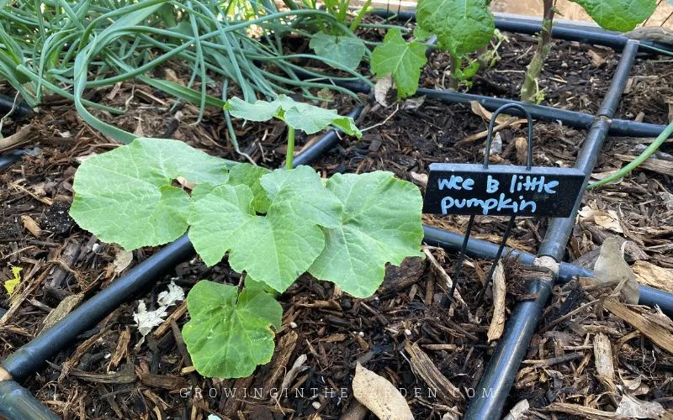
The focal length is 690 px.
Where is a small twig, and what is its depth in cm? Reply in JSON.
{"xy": [444, 276], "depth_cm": 69.1}
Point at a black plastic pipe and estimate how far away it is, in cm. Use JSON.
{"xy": [548, 113], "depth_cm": 91.5}
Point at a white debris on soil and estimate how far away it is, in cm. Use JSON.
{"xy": [157, 313], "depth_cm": 67.1}
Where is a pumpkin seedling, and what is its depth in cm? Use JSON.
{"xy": [250, 227], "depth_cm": 54.4}
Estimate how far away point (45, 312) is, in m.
0.681
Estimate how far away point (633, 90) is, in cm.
97.9
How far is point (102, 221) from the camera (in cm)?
56.6
